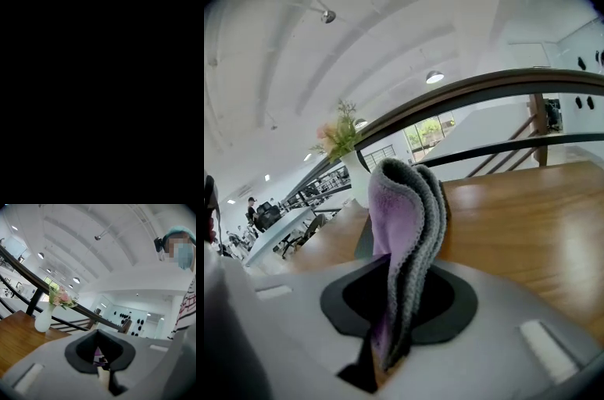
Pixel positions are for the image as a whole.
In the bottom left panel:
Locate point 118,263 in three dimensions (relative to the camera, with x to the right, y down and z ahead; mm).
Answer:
(1240, -2313, 2983)

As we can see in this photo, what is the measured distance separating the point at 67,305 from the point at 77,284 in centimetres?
570.5

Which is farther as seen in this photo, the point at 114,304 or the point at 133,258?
the point at 114,304

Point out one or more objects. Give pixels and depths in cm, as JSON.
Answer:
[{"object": "vase", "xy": [44, 319], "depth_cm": 31.8}]

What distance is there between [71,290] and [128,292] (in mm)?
5312

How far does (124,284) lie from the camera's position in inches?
88.44

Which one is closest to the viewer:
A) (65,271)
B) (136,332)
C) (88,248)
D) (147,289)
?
(147,289)

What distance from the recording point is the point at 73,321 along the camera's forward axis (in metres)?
2.01

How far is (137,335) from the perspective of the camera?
9.906 feet

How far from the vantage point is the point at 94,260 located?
11.005 feet

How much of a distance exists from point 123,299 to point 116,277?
2337 mm

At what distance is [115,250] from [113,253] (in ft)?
0.75

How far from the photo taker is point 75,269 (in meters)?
4.22

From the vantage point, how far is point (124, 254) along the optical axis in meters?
2.33

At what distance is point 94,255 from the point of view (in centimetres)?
298.5

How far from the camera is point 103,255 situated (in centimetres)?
285.1

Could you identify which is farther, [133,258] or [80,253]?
[80,253]

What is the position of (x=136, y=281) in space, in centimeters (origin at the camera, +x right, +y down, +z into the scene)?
(146.5, -75.2, 189.8)
